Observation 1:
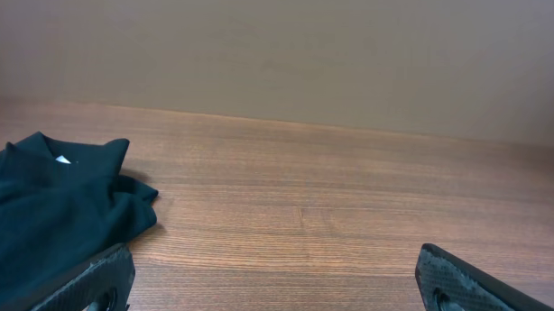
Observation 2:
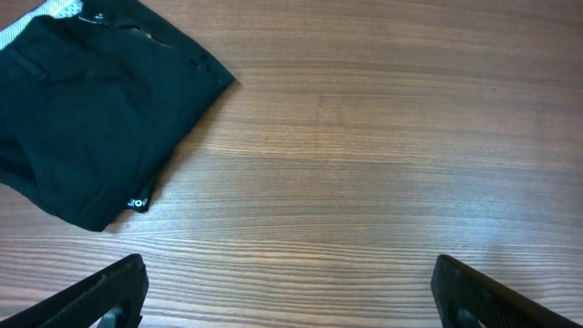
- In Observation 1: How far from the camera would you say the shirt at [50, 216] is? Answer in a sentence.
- I'd estimate 26.0 centimeters.
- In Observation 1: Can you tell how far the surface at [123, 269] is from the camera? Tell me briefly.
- Around 9.0 centimeters.
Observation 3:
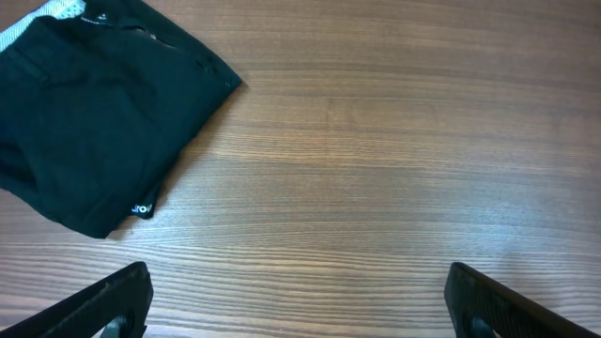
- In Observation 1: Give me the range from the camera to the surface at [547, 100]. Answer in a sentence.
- The camera is 64.6 centimeters from the surface at [547, 100].
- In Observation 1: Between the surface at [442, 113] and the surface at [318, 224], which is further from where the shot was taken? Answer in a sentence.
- The surface at [442, 113] is further away.
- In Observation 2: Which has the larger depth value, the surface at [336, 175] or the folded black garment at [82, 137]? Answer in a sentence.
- The farther one is the surface at [336, 175].
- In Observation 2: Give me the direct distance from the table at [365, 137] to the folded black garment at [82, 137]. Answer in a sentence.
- That's roughly 37.4 centimeters.
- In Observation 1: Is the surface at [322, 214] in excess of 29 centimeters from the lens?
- yes
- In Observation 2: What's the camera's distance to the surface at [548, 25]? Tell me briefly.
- Depth: 52.8 centimeters.
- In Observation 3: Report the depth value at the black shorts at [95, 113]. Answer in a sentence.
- The depth is 34.9 centimeters.
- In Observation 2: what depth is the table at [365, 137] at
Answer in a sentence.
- The camera is 45.2 centimeters from the table at [365, 137].
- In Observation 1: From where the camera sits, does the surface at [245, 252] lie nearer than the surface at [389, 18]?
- yes
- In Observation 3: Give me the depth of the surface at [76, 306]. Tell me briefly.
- 6.6 centimeters from the camera.
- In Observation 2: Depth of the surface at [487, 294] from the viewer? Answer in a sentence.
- I'd estimate 7.0 centimeters.
